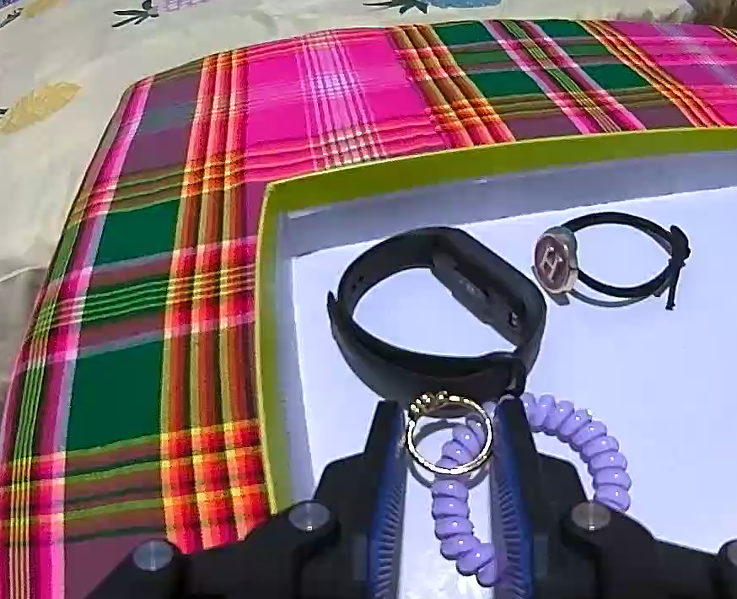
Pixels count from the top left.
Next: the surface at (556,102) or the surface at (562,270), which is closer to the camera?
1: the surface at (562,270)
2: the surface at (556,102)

1

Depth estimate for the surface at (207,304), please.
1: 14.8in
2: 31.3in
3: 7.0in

3

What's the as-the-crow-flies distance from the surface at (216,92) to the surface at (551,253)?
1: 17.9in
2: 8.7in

2

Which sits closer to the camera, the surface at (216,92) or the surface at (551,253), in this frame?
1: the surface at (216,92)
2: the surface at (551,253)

2

